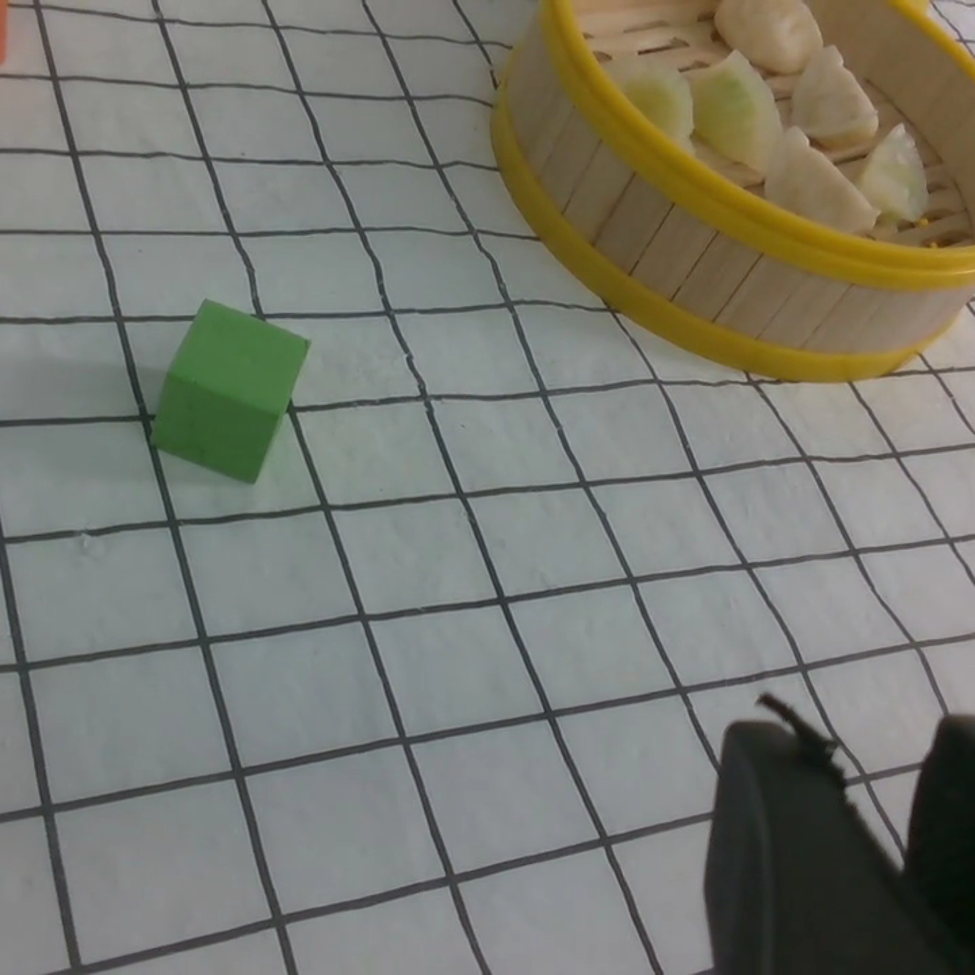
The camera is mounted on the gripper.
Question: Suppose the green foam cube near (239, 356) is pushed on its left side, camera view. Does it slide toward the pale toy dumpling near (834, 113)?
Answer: Yes

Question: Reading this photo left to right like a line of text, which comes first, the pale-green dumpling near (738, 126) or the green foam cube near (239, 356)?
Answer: The green foam cube

